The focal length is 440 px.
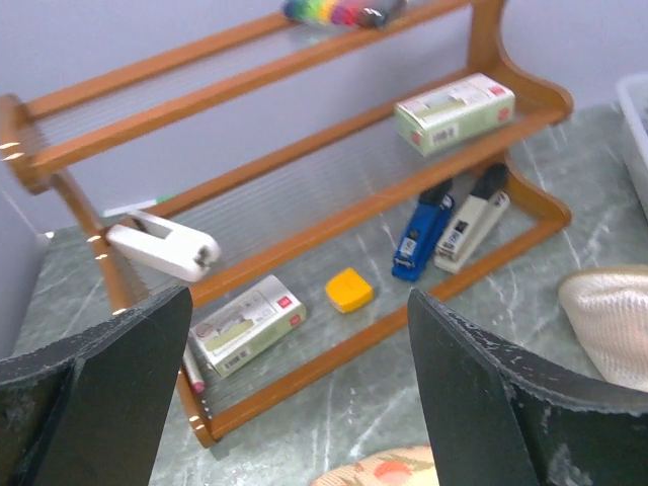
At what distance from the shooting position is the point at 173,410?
1.502 ft

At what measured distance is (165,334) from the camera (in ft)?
0.40

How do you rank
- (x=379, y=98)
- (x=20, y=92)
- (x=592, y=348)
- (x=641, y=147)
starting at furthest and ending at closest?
1. (x=379, y=98)
2. (x=20, y=92)
3. (x=641, y=147)
4. (x=592, y=348)

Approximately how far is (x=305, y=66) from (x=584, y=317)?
0.32 meters

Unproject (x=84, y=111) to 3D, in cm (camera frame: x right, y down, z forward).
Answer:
(-18.3, -10.0, 32.9)

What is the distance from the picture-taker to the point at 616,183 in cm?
60.2

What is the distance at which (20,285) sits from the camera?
0.62 metres

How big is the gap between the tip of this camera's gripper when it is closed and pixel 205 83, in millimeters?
253

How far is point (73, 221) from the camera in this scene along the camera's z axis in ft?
2.30

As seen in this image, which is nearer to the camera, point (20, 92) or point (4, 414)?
point (4, 414)

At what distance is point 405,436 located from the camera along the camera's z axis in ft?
1.35

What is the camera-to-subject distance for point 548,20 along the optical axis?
0.62 metres

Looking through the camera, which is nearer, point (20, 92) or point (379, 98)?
point (20, 92)

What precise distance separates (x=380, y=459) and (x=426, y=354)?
0.29 m

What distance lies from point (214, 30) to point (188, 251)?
0.33 m

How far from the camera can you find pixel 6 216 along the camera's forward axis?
63.0cm

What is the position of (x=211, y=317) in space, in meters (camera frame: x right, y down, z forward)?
(-0.123, 0.081, 0.472)

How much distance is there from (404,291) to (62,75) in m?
0.51

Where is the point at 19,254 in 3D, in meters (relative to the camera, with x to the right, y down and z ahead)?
(-0.452, 0.017, 0.635)

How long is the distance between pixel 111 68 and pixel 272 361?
420mm

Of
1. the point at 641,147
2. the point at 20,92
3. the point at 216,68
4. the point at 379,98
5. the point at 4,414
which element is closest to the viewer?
the point at 4,414

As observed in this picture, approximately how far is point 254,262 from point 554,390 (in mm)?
319

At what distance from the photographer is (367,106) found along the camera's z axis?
2.192 ft

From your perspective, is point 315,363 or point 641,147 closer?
point 315,363

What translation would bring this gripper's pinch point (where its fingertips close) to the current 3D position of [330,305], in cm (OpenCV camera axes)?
(1.6, 5.6, 37.3)

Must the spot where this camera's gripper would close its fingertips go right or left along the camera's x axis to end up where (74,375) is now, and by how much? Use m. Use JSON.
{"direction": "left", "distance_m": 0.036}

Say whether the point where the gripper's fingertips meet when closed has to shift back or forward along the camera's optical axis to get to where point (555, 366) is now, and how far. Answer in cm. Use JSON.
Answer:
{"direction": "back", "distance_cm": 6.3}
